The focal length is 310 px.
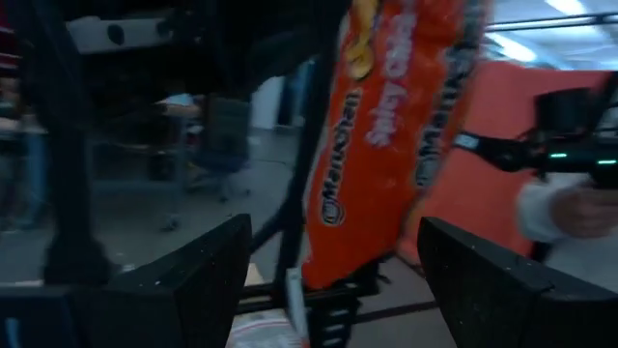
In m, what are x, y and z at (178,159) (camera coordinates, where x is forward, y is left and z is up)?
(3.032, 1.294, 0.166)

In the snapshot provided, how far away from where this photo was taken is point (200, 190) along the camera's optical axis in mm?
3396

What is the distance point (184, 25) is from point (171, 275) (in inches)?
4.57

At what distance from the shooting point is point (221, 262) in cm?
7.6

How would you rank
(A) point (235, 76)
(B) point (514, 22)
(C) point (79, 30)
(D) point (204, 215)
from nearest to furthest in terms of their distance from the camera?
1. (C) point (79, 30)
2. (A) point (235, 76)
3. (D) point (204, 215)
4. (B) point (514, 22)

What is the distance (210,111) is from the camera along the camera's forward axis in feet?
11.011

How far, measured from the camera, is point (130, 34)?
0.125 meters

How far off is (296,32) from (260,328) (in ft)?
1.835

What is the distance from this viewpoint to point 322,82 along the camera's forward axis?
53.2 centimetres

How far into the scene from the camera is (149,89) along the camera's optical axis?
138 millimetres

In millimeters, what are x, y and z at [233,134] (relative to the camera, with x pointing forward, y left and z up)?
(3453, 861, 466)

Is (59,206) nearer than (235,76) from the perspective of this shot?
No

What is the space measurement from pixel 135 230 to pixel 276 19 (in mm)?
2677

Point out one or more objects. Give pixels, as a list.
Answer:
- packet [387,135]

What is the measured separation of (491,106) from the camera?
2153 millimetres

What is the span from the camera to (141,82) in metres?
0.135

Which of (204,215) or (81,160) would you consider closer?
(81,160)
